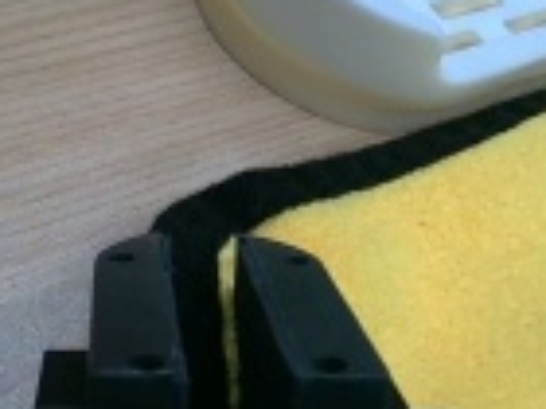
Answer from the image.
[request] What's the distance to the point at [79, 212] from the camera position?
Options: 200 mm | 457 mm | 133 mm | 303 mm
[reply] 133 mm
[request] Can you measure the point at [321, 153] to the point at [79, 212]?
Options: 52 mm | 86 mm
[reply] 52 mm
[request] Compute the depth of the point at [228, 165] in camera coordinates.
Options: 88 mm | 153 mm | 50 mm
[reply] 153 mm
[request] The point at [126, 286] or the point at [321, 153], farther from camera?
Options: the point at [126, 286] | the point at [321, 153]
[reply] the point at [321, 153]
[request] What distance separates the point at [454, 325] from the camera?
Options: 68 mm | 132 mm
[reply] 132 mm
